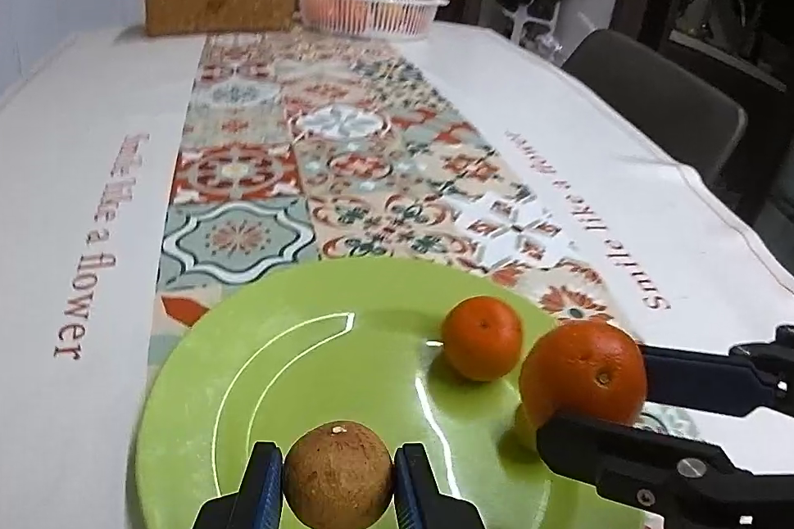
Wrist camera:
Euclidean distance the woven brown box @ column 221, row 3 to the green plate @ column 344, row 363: 73.7 cm
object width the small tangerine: 3.9 cm
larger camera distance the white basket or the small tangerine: The white basket
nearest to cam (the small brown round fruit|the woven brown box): The small brown round fruit
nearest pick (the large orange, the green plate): The large orange
